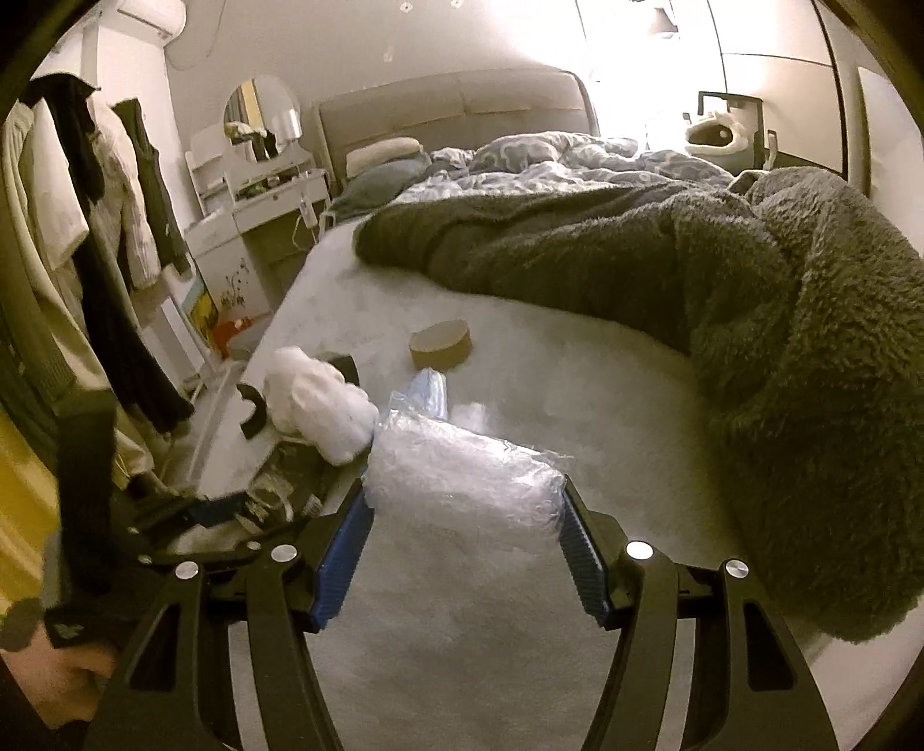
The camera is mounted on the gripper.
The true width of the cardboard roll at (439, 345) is 5 cm.
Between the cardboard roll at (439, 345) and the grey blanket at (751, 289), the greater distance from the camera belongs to the cardboard roll.
